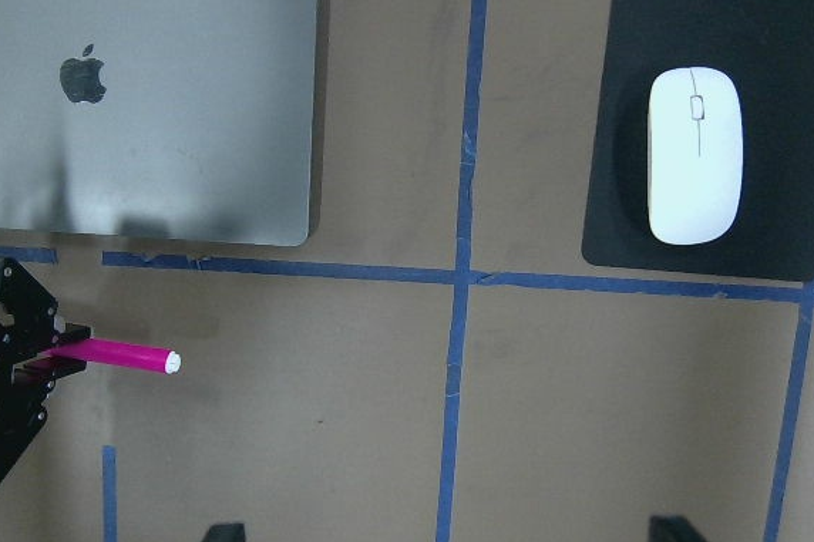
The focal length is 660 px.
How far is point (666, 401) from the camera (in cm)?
46.7
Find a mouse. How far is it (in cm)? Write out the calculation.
Position in the image: (693, 104)
Edges: (695, 67), (695, 243)
Size in the image = 243 - 67 = 176 px
Real size: about 11.2 cm
Depth = focal length * real size / size in the image = 660 * 11.2 / 176 = 42.0 cm
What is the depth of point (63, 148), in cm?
43.9
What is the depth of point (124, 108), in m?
0.435
